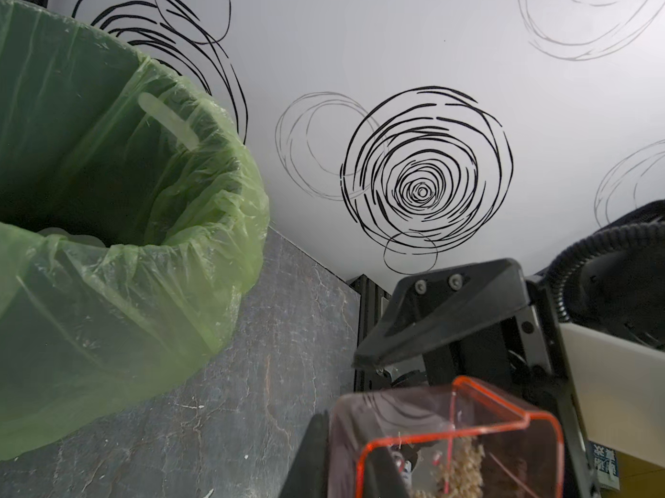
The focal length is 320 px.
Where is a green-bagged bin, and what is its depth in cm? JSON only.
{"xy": [42, 128], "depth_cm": 26.5}
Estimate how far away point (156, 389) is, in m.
0.212
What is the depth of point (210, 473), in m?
0.349
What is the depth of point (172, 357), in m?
0.200
